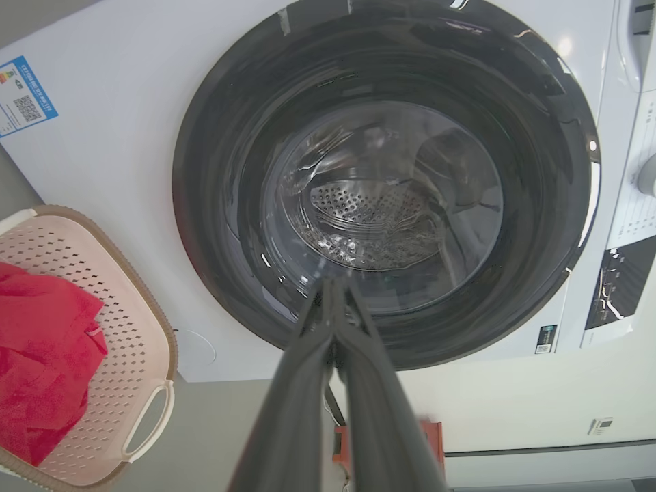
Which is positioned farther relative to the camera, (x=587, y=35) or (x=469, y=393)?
(x=469, y=393)

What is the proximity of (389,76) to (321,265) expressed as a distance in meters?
0.259

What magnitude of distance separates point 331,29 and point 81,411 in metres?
0.493

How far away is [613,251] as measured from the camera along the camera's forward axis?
0.392 m

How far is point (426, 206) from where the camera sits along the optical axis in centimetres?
40.8

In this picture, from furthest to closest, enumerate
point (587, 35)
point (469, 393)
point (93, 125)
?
point (469, 393) → point (93, 125) → point (587, 35)

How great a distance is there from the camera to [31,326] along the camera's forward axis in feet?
1.121

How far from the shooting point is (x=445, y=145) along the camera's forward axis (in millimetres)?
352

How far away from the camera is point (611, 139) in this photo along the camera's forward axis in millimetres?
313

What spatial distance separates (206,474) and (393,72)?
2.529 feet

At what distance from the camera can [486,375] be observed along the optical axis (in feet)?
3.797

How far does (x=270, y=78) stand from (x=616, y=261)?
464 mm

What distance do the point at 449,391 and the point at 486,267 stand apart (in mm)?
1015

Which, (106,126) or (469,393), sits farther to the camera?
(469,393)

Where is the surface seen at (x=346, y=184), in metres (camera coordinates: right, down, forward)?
(0.022, -0.075, 0.404)

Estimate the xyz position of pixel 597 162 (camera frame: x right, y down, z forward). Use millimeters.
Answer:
(250, -78, 294)

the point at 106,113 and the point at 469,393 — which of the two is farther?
the point at 469,393

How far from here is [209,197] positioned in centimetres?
37.6

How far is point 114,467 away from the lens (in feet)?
1.125

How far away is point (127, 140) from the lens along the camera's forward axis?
370 millimetres

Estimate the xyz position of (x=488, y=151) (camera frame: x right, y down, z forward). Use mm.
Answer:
(166, -98, 335)

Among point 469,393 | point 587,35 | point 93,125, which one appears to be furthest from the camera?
point 469,393

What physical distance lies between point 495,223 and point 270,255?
0.905ft
